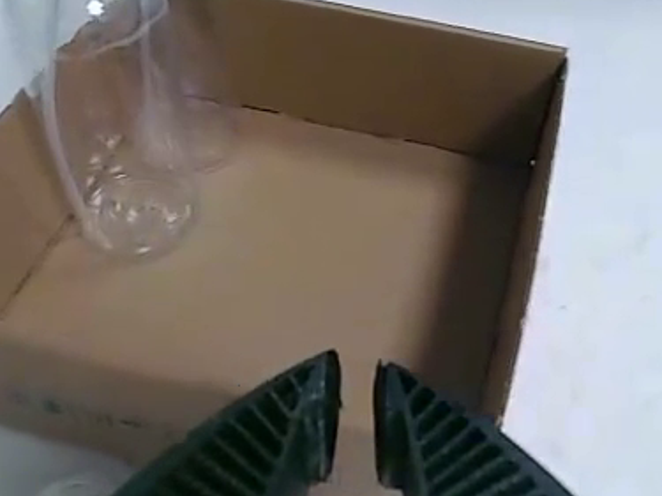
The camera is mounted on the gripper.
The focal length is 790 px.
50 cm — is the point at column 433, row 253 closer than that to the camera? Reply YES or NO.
YES
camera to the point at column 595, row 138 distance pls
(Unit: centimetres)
32 cm
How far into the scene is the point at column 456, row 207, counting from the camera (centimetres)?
29 cm
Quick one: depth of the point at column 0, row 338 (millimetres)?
195 mm
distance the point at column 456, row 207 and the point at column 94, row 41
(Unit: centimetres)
14 cm
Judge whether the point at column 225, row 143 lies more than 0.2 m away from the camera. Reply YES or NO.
YES
